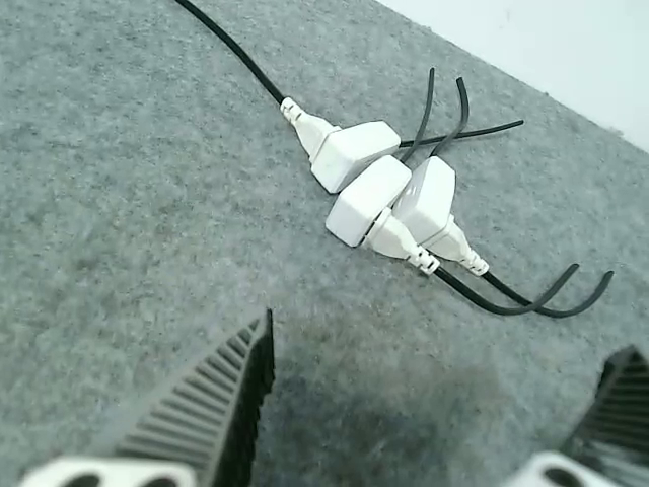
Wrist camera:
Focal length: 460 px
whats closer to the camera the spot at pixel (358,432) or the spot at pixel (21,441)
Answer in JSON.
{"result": "spot at pixel (21,441)"}
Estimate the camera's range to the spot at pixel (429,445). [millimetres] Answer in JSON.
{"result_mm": 180}
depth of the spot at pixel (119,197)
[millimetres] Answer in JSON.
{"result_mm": 173}
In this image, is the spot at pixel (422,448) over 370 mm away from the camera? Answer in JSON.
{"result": false}
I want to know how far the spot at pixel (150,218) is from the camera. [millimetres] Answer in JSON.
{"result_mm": 174}
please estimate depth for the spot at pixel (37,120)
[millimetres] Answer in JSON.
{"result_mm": 174}
